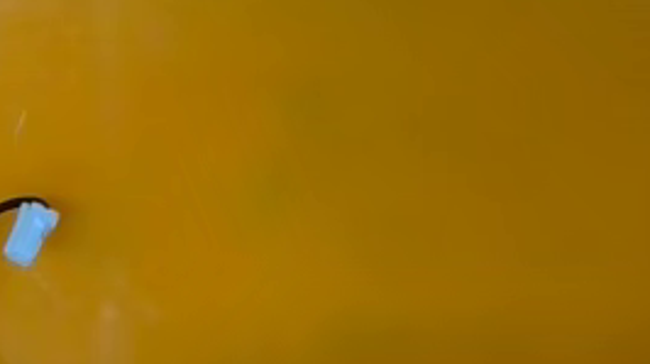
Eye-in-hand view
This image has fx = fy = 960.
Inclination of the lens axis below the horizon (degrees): 70
